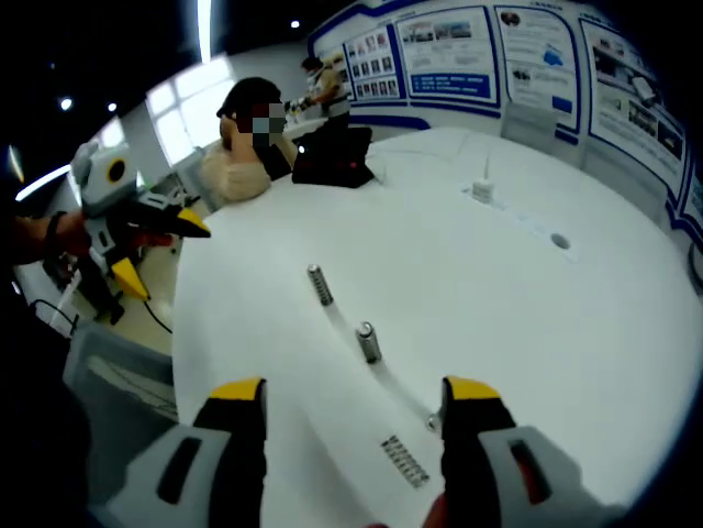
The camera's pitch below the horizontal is 42 deg.
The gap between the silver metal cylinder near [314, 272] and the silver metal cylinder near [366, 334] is 82mm.
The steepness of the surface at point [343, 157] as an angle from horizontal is 51 deg.
